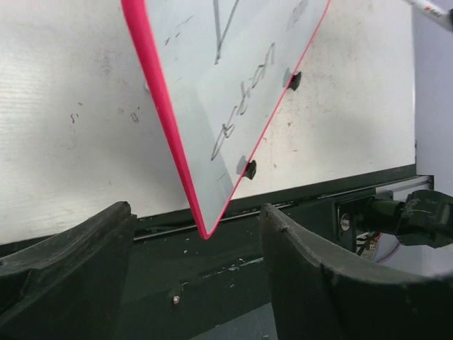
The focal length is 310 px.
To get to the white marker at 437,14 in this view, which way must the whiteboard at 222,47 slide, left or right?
right
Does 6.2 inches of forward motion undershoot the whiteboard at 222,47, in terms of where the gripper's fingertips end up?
no
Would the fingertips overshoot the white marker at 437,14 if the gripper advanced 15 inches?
yes
